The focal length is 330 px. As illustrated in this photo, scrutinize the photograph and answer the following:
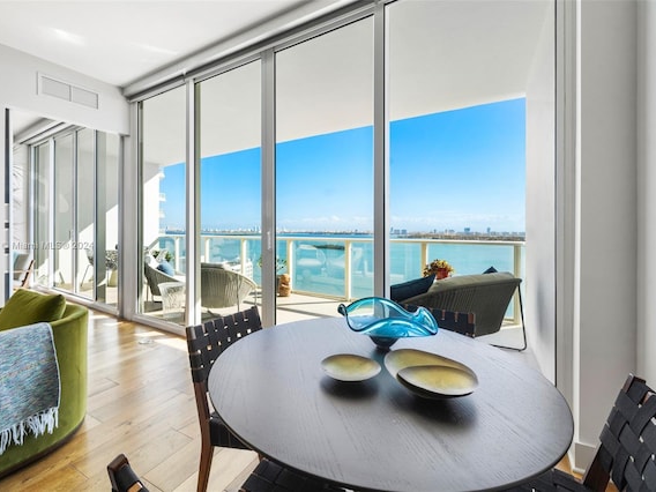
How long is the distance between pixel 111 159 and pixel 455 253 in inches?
173

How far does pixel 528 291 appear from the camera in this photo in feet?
10.7

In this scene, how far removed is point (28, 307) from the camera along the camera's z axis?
71.0 inches

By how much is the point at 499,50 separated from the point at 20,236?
206 inches

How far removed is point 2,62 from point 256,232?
115 inches

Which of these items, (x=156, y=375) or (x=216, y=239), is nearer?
(x=156, y=375)

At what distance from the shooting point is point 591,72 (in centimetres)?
153

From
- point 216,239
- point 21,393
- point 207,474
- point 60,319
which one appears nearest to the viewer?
point 207,474

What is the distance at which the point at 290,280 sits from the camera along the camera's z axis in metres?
3.09

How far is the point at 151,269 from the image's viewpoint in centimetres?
388

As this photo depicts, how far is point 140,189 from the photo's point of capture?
406cm

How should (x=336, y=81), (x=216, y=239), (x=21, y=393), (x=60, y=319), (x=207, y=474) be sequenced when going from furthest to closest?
(x=216, y=239) > (x=336, y=81) > (x=60, y=319) > (x=21, y=393) > (x=207, y=474)

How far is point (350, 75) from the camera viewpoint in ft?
8.93

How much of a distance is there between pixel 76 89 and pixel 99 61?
50cm

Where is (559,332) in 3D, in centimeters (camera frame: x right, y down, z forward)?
(122, 45, 179)

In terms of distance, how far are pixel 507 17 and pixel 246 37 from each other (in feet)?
6.88

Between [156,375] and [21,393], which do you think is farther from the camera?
[156,375]

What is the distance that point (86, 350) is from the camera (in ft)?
6.15

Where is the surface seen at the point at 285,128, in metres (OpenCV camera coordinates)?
(-0.39, -1.07, 2.99)

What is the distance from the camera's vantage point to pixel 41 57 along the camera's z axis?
3.24 meters

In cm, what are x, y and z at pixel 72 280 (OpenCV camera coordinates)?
(-354, 47, 440)

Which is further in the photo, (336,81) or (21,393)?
(336,81)

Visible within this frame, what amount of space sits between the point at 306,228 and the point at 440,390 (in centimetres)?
219
